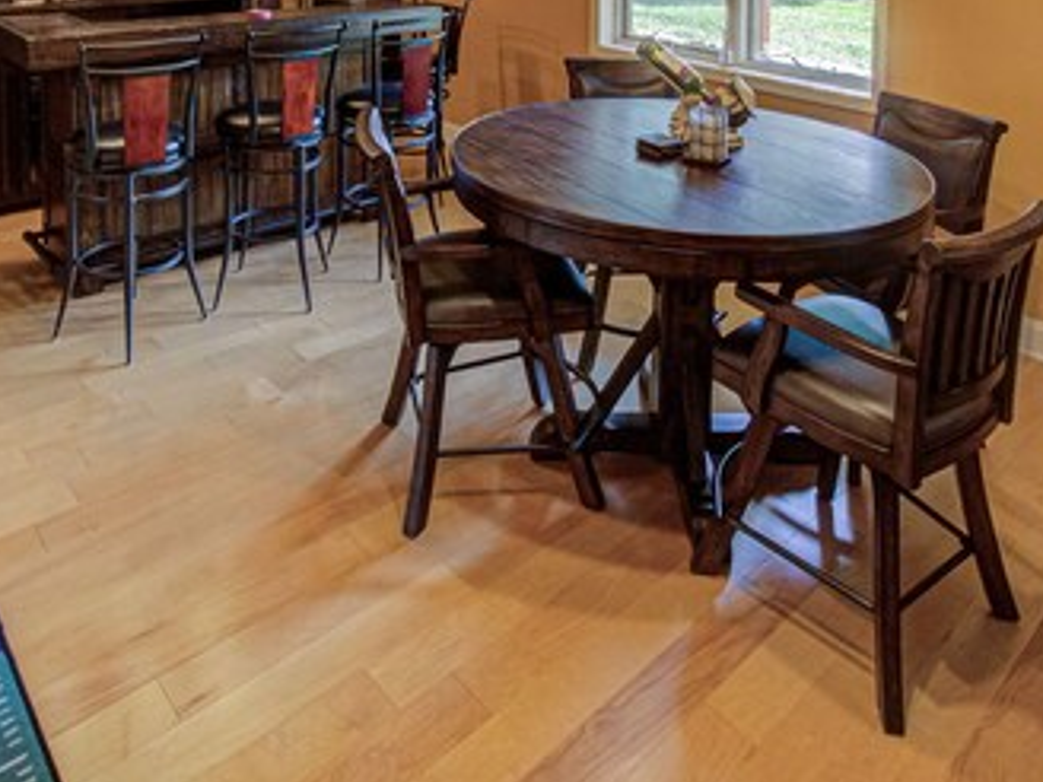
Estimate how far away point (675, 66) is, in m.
3.047
